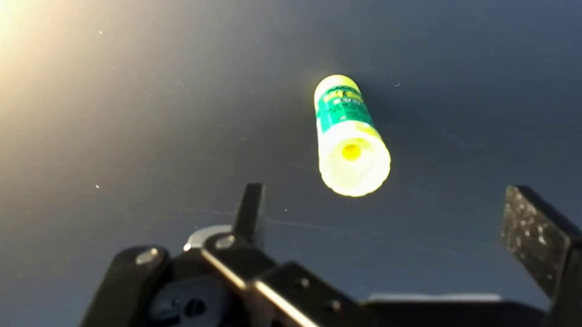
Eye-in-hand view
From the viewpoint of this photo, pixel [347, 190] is 0.201 m away.
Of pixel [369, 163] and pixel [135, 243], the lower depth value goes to pixel [369, 163].
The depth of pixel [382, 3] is 0.276 m.
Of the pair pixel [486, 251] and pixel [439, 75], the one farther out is pixel [486, 251].
